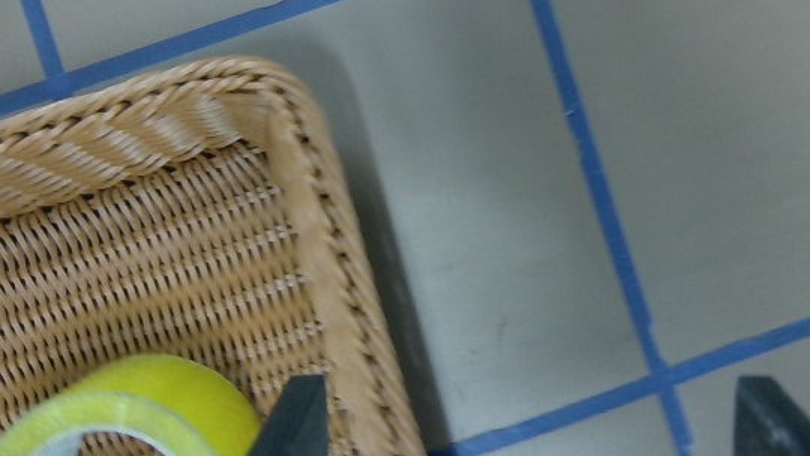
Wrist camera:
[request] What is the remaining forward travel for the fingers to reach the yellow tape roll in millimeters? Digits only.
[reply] 131
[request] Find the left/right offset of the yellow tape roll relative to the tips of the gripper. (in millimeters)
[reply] 146 to the left
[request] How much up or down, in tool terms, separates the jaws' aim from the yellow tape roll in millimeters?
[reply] 68 down
